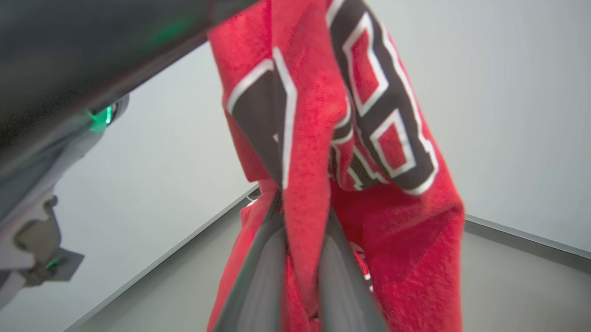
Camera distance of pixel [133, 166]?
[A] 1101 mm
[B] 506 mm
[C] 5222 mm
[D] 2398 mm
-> [B]
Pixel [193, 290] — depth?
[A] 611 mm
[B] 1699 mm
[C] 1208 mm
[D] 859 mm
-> [A]
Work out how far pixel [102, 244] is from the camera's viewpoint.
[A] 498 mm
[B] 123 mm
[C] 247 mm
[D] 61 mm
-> [A]
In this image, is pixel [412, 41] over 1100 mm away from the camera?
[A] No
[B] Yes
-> [A]
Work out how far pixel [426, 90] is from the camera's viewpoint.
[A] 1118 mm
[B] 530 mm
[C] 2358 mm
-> [B]
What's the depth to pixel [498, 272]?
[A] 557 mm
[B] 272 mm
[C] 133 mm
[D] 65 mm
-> [A]
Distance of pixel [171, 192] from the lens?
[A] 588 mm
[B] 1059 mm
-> [A]
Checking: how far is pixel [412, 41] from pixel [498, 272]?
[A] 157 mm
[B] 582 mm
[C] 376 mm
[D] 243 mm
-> [B]
